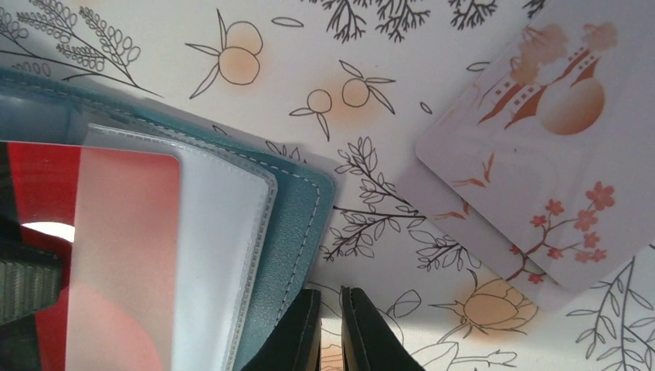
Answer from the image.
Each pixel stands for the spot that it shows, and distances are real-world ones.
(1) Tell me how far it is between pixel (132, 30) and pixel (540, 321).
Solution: approx. 131 mm
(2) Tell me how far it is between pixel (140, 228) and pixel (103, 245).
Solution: approx. 11 mm
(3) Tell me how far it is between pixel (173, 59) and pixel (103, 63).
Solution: approx. 21 mm
